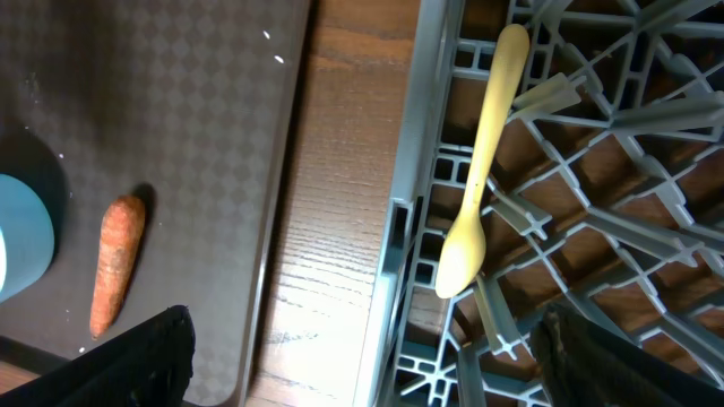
(1) Is the fingertip distance to the brown serving tray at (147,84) shorter than 500mm?
Solution: yes
(2) what's the side-to-side gap from the fingers to the carrot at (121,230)
Solution: left: 173mm
(3) Forward distance along the gripper's pointing direction, fingertips to the pale yellow spoon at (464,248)?
Solution: 108mm
